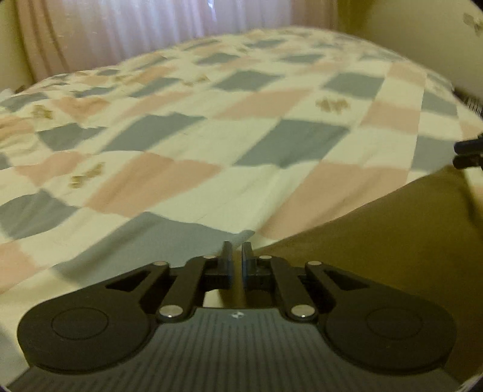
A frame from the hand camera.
Point (85, 327) has a depth from the camera of four centimetres.
In terms of distance to the camera, between point (272, 262) and point (145, 353) the larger belongs to point (272, 262).
Out of point (283, 309) and point (316, 12), the one further from the camera is point (316, 12).
Relative to the camera, point (329, 353) sits at a depth of four centimetres.
